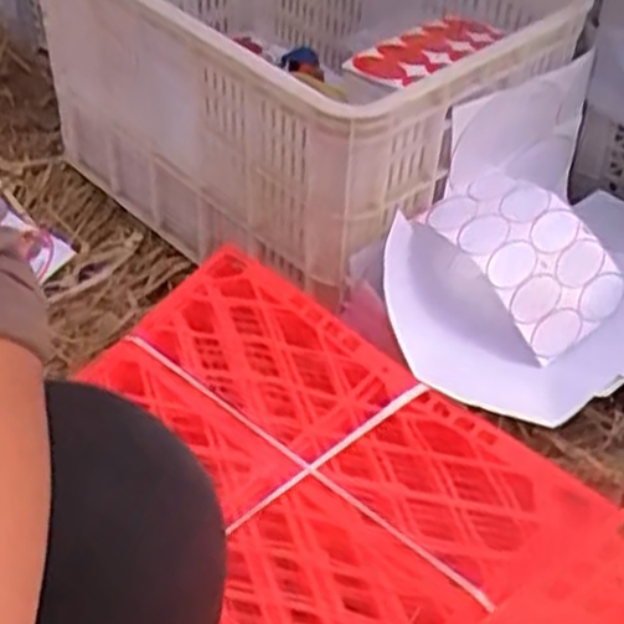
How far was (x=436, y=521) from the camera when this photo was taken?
0.723 meters

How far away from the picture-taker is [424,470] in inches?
29.40

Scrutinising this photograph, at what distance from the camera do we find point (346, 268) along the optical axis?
87.3 centimetres

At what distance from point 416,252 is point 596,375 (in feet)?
0.638

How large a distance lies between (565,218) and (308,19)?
0.414 metres

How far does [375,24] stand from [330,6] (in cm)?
6.5

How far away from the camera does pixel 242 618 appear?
27.09 inches

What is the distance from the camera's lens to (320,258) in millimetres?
891

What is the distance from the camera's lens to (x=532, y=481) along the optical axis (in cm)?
72.1

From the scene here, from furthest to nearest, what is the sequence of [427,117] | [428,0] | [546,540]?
[428,0] > [427,117] > [546,540]

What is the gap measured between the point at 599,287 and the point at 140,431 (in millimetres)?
580

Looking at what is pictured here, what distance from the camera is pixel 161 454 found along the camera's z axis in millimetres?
435

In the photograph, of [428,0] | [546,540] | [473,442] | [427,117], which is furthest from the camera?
[428,0]

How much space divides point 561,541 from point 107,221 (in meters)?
0.658

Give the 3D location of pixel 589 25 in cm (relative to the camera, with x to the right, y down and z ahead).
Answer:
(26.4, -27.3, 94.1)

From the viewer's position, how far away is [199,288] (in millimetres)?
853

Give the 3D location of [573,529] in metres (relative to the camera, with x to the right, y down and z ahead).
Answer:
(0.178, 0.147, 0.676)

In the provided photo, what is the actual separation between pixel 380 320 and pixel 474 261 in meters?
0.099

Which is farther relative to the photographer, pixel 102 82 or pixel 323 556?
pixel 102 82

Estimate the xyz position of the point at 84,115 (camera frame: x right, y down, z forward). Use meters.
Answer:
(-0.245, -0.212, 1.063)

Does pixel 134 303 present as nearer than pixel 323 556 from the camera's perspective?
No

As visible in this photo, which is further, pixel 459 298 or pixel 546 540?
pixel 459 298

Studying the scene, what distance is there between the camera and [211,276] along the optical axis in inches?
34.34
